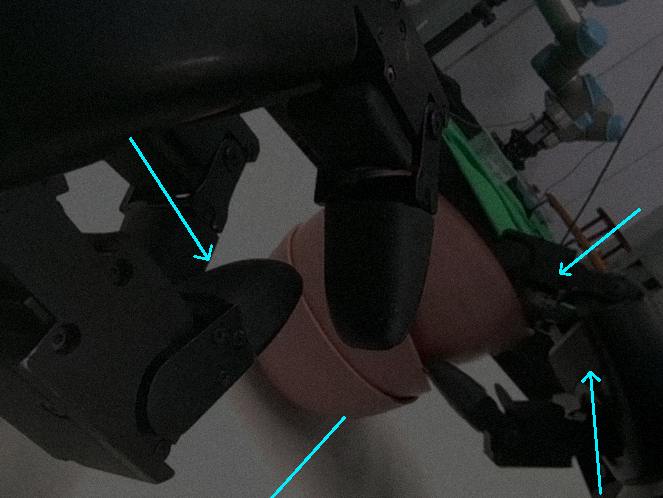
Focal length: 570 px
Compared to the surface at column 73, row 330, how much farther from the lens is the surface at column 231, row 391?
around 21.1 cm
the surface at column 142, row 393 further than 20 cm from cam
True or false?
false
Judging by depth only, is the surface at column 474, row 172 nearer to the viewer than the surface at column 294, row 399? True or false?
false
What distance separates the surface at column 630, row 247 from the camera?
around 177.2 cm
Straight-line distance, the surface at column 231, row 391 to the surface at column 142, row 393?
around 20.6 cm
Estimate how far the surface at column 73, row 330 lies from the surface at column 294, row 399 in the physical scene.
around 23.4 cm
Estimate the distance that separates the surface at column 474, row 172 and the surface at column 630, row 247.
around 102.4 cm
